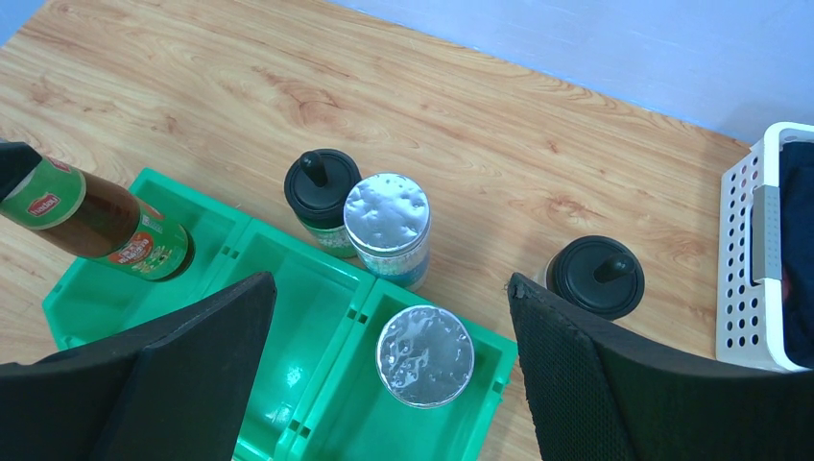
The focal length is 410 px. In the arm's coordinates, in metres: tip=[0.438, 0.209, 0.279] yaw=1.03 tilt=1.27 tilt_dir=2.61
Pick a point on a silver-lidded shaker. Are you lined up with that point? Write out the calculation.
Silver-lidded shaker: pixel (425, 350)
Going straight down, the gripper lands at: (401, 329)
Error right in the image ≈ 0.014 m
Error up in the image ≈ -0.012 m
Image right, in the arm's axes = (cos(yaw), sin(yaw)) = (cos(1.03), sin(1.03)) = (0.515, 0.857)
Image up, in the arm's axes = (-sin(yaw), cos(yaw)) = (-0.857, 0.515)
Move = error right × image right + error up × image up = 0.014 × (0.515, 0.857) + (-0.012) × (-0.857, 0.515) = (0.017, 0.006) m
Goal = tip + move = (0.438, 0.209) + (0.017, 0.006) = (0.455, 0.215) m
Length of the move = √(0.017² + 0.006²) = 0.018 m
Lined up (within 0.02 m)? 0.018 < 0.02, so yes
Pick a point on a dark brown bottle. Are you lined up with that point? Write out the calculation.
Dark brown bottle: pixel (66, 204)
Going straight down, the gripper lands at: (401, 329)
Error right in the image ≈ -0.183 m
Error up in the image ≈ 0.060 m
Image right, in the arm's axes = (cos(yaw), sin(yaw)) = (cos(1.03), sin(1.03)) = (0.515, 0.857)
Image up, in the arm's axes = (-sin(yaw), cos(yaw)) = (-0.857, 0.515)
Move = error right × image right + error up × image up = -0.183 × (0.515, 0.857) + 0.060 × (-0.857, 0.515) = (-0.146, -0.126) m
Goal = tip + move = (0.438, 0.209) + (-0.146, -0.126) = (0.292, 0.083) m
Length of the move = √((-0.146)² + (-0.126)²) = 0.193 m
Lined up (within 0.02 m)? 0.193 ≥ 0.02, so no
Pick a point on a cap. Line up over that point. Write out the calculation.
Cap: pixel (594, 278)
Going straight down, the gripper lands at: (401, 329)
Error right in the image ≈ 0.133 m
Error up in the image ≈ 0.040 m
Image right, in the arm's axes = (cos(yaw), sin(yaw)) = (cos(1.03), sin(1.03)) = (0.515, 0.857)
Image up, in the arm's axes = (-sin(yaw), cos(yaw)) = (-0.857, 0.515)
Move = error right × image right + error up × image up = 0.133 × (0.515, 0.857) + 0.040 × (-0.857, 0.515) = (0.034, 0.135) m
Goal = tip + move = (0.438, 0.209) + (0.034, 0.135) = (0.472, 0.344) m
Length of the move = √(0.034² + 0.135²) = 0.139 m
Already lined up (within 0.02 m)? 0.139 ≥ 0.02, so no
